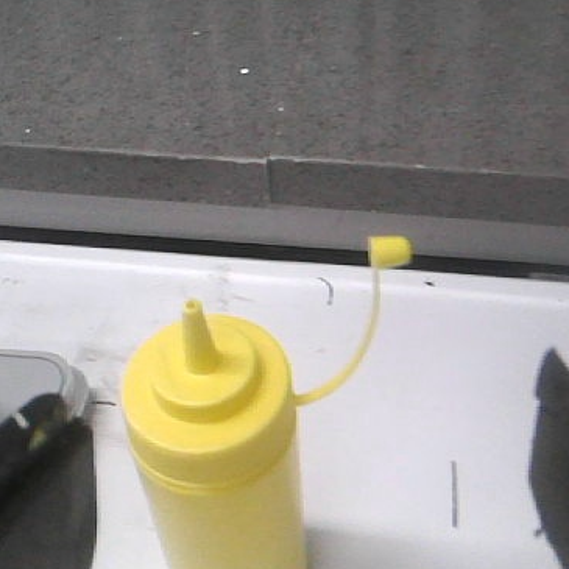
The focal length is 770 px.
If the gripper were to line up with the bottle, would it shift left or right?
left

How far ahead of the fingertips, along the gripper's axis, is the bottle in millimeters? A rough figure will do. Leave out the unit.
117

